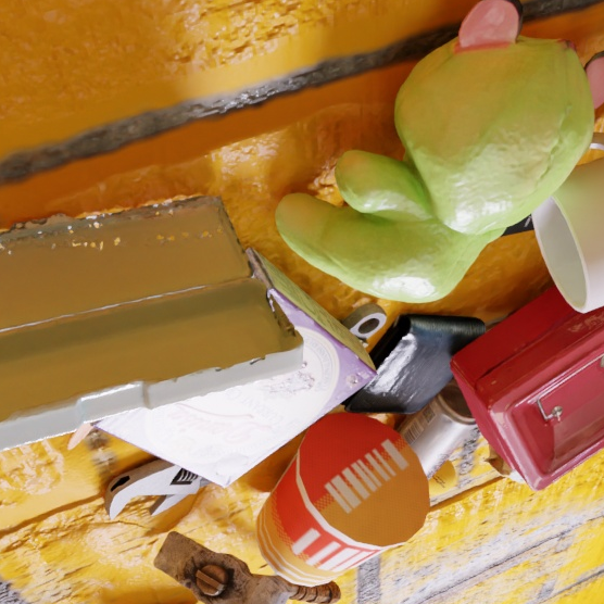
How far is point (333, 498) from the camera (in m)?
0.81
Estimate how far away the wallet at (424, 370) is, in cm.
81.7
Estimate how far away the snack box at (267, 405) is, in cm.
66.7
